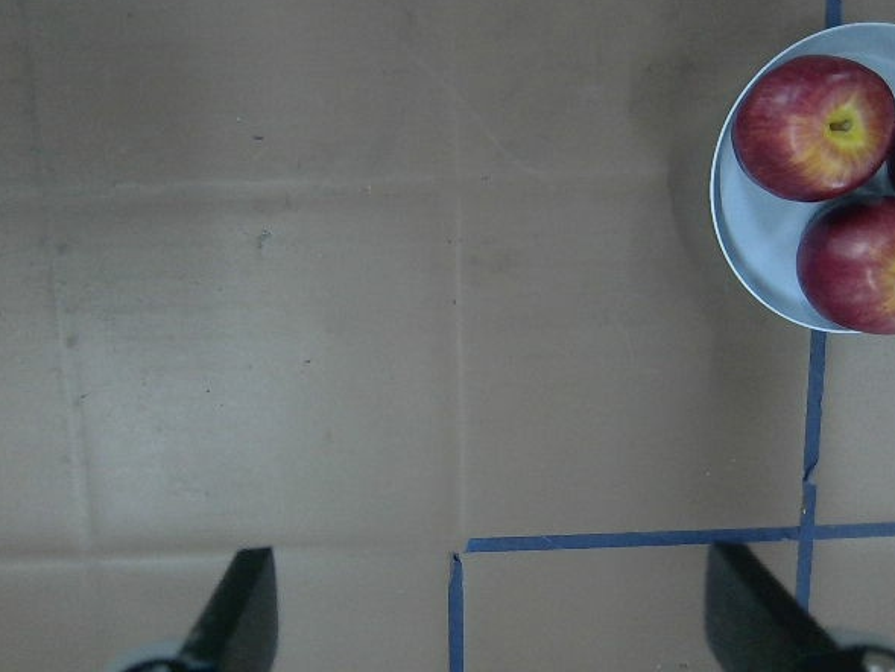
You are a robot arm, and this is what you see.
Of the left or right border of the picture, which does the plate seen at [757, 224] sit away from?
left
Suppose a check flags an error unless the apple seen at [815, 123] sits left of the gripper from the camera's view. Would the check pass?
no
